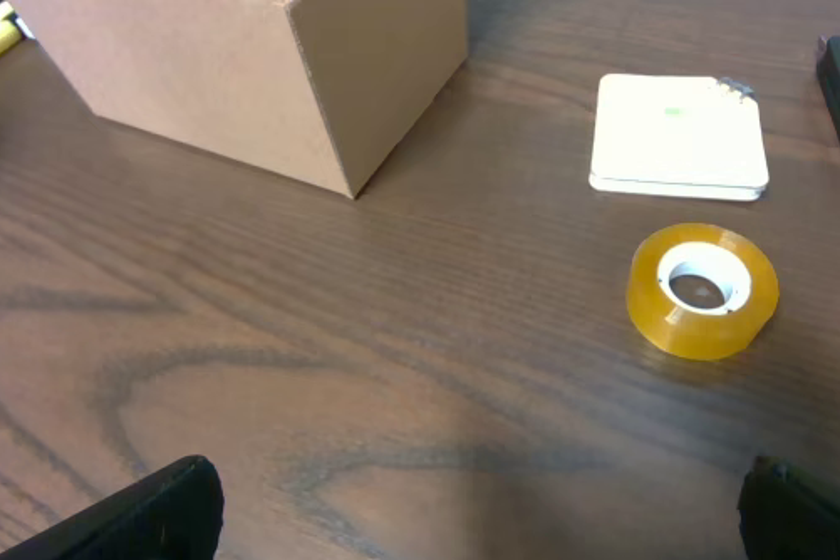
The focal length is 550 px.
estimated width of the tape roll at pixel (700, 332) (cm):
5.4
